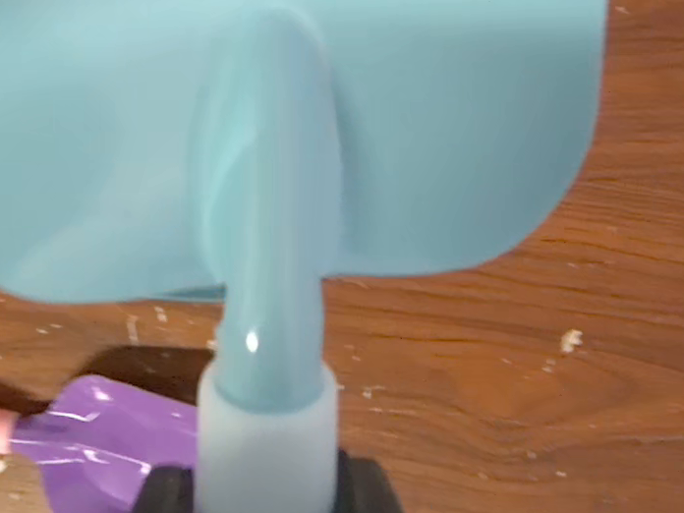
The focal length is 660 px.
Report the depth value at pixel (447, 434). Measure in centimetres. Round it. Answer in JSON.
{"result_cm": 33}
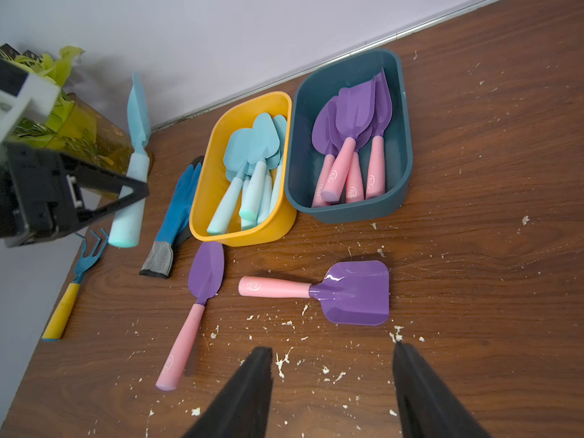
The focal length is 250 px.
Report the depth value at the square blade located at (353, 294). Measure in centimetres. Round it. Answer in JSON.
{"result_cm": 29}
